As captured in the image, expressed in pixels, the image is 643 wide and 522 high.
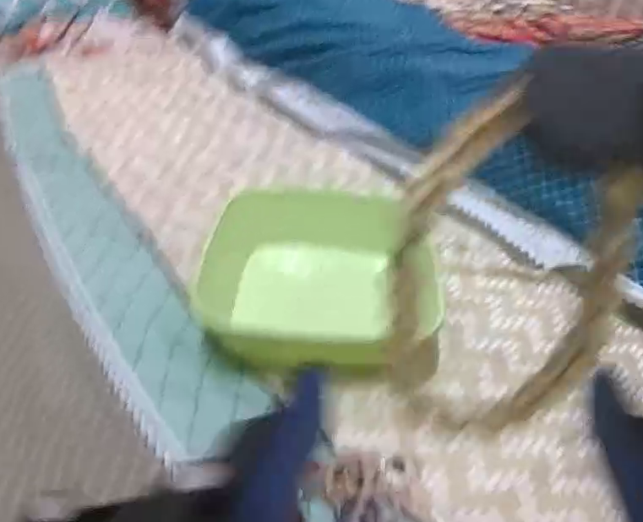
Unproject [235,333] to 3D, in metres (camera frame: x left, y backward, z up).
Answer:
(0.058, -0.341, -0.047)

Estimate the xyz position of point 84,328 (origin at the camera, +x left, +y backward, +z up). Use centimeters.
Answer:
(18.5, -37.1, -5.1)

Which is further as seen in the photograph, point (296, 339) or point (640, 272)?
point (640, 272)

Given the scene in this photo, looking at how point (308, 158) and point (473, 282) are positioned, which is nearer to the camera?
point (473, 282)

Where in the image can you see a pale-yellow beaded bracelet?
(514, 259)

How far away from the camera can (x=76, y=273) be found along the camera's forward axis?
41.7 cm

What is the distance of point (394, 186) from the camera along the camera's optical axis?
0.57 meters

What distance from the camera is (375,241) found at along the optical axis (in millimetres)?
461

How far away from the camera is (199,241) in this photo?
18.22 inches

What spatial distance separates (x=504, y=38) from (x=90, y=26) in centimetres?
90.5

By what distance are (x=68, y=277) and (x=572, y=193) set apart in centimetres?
46.6

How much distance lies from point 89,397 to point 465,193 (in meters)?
0.41

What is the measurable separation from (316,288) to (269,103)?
402 millimetres

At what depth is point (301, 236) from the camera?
463mm

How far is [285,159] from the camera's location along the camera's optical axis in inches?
23.61

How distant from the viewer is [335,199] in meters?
0.46

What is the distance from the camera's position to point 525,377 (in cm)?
35.3

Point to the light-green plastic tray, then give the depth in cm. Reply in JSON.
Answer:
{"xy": [320, 285], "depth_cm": 43.2}

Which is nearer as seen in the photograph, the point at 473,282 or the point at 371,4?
the point at 473,282
